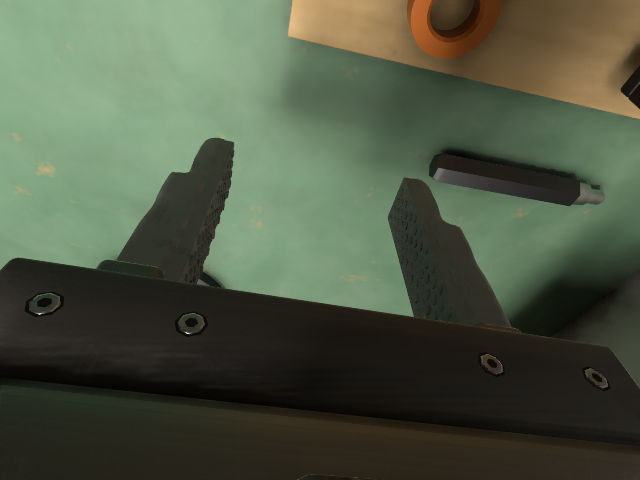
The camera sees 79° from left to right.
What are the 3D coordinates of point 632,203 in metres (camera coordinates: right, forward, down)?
(0.222, 0.273, -0.026)

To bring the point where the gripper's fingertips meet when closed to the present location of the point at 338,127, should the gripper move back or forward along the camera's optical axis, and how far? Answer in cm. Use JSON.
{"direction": "forward", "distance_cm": 8.4}

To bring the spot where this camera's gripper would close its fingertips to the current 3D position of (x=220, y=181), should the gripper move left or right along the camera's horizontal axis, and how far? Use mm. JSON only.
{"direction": "left", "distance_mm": 30}

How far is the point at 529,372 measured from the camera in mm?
67

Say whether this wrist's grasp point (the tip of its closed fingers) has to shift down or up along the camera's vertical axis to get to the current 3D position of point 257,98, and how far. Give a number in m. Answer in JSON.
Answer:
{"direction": "up", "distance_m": 0.059}

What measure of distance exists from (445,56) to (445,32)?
1.1cm

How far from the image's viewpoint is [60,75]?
0.21 m

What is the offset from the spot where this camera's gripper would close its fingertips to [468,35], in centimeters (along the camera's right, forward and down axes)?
(6.8, 2.1, -6.9)

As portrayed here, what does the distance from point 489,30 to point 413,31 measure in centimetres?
3.3

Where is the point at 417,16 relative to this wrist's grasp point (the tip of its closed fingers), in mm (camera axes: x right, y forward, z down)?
(44, 16, -74)

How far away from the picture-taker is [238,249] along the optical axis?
318 millimetres

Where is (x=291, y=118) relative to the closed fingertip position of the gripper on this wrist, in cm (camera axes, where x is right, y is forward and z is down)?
(-1.6, 8.0, -5.0)

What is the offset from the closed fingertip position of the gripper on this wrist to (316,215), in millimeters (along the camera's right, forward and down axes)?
(-1, 137, 4)

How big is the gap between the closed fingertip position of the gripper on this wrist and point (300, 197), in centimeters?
12.5

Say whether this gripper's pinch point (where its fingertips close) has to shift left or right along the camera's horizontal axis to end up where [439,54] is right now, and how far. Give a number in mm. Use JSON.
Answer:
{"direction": "right", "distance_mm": 57}

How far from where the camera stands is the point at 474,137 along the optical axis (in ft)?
0.78

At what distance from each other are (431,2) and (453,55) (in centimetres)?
2.6

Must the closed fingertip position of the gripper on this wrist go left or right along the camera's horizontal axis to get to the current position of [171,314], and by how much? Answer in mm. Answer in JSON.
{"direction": "left", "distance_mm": 21}

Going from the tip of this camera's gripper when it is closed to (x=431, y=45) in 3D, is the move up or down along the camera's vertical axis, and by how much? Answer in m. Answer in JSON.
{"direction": "up", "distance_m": 0.066}

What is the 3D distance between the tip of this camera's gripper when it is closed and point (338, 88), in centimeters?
9.2
